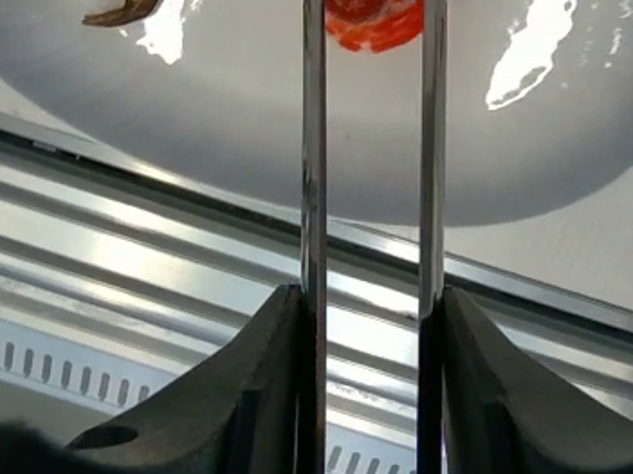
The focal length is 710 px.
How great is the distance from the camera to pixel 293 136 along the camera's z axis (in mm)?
310

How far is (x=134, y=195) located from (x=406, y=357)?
15.8 cm

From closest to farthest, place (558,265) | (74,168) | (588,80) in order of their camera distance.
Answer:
(588,80) < (558,265) < (74,168)

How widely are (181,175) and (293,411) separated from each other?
22.7 cm

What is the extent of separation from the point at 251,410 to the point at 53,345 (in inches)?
13.09

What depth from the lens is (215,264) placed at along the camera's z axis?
35.6 cm

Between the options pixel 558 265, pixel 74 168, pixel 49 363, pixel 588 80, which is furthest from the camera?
pixel 49 363

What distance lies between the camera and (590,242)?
0.319 meters

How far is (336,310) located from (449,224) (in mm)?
90

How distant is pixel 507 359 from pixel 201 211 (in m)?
0.270

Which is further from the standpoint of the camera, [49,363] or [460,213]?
[49,363]

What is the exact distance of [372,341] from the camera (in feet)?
1.180

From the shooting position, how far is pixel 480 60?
289 mm

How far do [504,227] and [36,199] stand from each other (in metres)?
0.229

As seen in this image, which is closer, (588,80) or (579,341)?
(588,80)

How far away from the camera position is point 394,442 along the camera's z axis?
38.1cm

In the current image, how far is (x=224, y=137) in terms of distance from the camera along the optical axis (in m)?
0.308

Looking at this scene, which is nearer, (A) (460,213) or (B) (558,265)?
(A) (460,213)

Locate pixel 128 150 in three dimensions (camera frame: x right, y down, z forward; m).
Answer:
(-0.077, -0.036, 0.301)

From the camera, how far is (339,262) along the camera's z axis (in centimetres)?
35.0

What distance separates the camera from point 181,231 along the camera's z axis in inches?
13.84

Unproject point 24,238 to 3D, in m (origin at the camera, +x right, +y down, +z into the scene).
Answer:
(-0.146, 0.001, 0.368)

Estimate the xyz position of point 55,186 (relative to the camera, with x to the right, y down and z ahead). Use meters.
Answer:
(-0.126, -0.025, 0.353)
